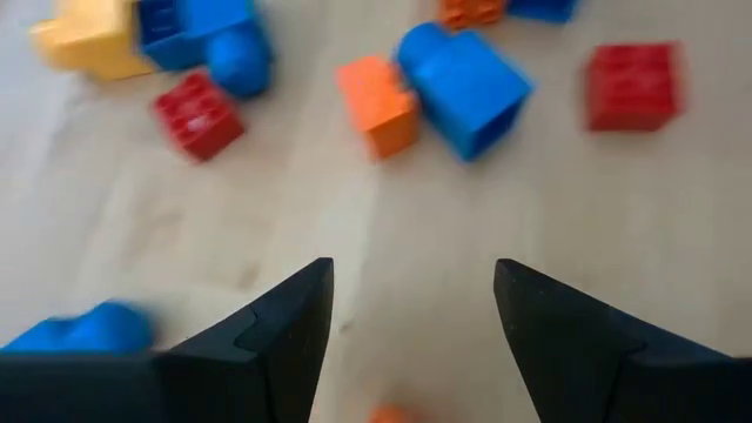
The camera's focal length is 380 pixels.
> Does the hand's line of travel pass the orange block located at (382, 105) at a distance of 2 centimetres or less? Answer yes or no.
No.
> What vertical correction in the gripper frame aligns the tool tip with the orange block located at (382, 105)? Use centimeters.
up: 4.5
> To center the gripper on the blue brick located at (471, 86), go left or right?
right
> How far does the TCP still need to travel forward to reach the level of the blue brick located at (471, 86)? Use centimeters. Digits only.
6.4
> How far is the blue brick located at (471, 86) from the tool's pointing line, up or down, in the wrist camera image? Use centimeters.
up: 5.2
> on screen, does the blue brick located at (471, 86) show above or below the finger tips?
Above.
